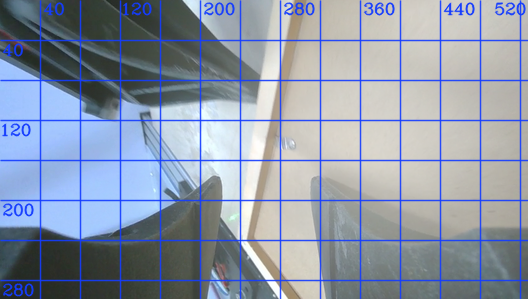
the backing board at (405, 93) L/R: Right.
